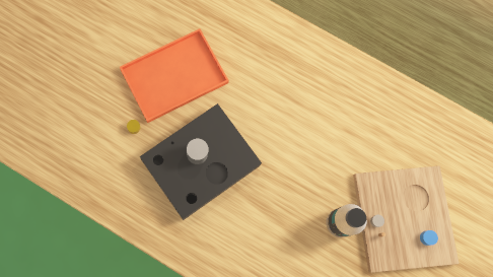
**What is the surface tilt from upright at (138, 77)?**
90 degrees

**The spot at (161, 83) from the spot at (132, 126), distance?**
10 cm

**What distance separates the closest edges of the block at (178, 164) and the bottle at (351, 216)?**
15 cm

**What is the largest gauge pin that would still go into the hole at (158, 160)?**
2 cm

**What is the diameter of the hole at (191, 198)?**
2 cm

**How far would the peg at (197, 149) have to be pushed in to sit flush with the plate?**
4 cm

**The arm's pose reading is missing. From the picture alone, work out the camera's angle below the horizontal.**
76 degrees

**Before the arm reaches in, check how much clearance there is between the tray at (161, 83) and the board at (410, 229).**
28 cm

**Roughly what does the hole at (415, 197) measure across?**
5 cm

